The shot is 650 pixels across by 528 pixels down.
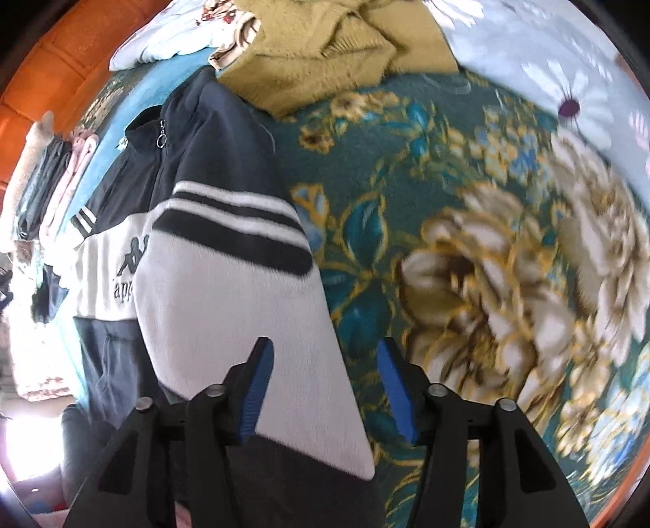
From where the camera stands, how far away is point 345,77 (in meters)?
0.204

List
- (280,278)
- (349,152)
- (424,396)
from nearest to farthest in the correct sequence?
1. (424,396)
2. (280,278)
3. (349,152)

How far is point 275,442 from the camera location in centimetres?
12.7

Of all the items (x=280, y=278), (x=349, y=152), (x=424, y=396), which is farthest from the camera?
(x=349, y=152)

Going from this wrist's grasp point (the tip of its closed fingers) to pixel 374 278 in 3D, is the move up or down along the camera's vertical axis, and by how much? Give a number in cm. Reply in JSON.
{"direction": "up", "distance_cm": 3.5}

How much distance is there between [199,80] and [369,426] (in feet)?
1.375

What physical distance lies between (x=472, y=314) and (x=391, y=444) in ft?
0.379

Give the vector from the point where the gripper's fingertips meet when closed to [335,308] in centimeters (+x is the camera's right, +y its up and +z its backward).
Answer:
(0.8, 1.3, -5.5)

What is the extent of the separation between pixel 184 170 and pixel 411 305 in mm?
220

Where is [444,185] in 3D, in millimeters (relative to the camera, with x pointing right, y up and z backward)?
(100, 76, -181)

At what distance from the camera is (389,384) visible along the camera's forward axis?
3.66 inches

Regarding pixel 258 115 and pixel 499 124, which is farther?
pixel 258 115

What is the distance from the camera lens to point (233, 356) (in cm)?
14.6

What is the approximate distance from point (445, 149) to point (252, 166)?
17.0 centimetres

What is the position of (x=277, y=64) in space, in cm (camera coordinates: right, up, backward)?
(-6.0, 27.7, -23.5)

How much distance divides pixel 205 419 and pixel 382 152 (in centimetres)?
22.4

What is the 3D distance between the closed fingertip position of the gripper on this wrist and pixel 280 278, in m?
0.056

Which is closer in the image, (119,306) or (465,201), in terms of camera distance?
(465,201)

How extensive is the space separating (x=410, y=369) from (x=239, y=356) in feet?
0.345

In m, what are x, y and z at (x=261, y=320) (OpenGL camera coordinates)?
(-0.039, -0.028, -0.154)

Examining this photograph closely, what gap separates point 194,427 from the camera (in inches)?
2.25

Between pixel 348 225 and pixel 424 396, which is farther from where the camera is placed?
pixel 348 225

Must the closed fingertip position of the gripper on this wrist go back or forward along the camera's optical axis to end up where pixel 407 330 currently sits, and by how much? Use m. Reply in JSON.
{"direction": "forward", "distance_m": 0.039}

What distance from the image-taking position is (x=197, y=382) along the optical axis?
13.9cm

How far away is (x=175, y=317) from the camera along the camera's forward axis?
0.151m

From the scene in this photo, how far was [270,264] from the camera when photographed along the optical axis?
163 millimetres

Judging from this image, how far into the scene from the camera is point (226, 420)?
66mm
